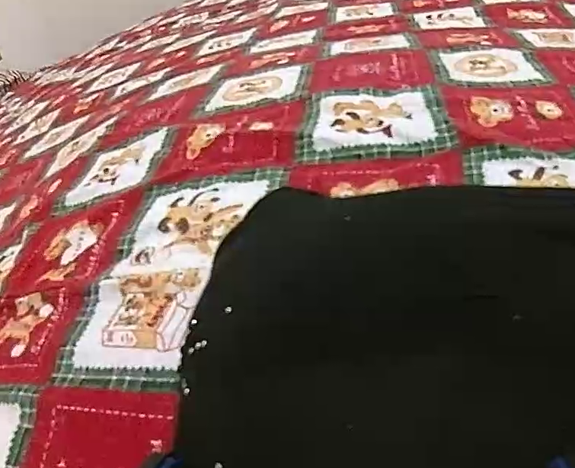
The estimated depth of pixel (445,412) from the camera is 9.9 centimeters.
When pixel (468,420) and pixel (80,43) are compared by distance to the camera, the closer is pixel (468,420).
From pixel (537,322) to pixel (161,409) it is 13.4 centimeters.
